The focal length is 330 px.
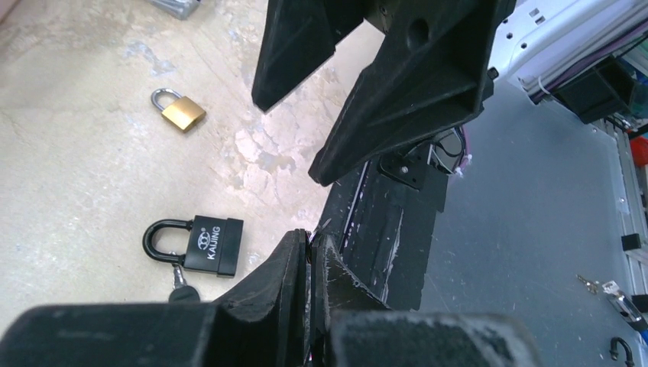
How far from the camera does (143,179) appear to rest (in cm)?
33.2

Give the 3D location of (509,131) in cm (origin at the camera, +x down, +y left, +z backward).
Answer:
(-10.0, -33.0, -59.7)

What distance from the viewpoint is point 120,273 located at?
0.965ft

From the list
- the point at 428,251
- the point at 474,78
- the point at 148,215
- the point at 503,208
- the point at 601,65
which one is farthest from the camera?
the point at 601,65

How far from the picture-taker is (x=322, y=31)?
170 millimetres

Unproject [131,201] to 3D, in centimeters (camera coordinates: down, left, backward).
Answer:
(1.5, 19.5, -32.0)

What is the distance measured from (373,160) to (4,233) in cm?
38.7

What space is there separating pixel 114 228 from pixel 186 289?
89 millimetres

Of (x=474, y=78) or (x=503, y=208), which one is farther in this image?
(x=503, y=208)

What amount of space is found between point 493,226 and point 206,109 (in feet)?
1.411

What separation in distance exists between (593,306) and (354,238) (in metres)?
0.412

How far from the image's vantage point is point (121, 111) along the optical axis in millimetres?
350

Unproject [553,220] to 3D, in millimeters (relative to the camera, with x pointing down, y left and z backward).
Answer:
(58, -378, -547)

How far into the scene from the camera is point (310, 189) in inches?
15.83

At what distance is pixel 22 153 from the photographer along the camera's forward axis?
30.1cm

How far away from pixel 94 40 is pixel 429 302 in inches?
19.54

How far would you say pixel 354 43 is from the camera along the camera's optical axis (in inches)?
21.24

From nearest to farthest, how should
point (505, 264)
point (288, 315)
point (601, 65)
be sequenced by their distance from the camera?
point (288, 315), point (505, 264), point (601, 65)

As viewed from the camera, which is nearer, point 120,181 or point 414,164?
point 120,181

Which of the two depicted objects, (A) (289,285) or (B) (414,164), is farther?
(B) (414,164)

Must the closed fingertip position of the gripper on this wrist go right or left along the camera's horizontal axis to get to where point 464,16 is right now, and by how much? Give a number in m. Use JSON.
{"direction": "right", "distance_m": 0.050}

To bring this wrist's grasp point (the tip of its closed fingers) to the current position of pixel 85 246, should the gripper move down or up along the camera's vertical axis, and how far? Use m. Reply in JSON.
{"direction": "down", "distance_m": 0.030}

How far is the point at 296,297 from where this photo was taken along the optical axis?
0.295ft

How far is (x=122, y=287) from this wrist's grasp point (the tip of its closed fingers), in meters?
0.236

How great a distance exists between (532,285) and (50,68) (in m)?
0.658

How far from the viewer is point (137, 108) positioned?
1.175 feet

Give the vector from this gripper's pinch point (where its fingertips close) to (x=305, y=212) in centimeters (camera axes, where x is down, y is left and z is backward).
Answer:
(0.7, 2.0, -23.9)
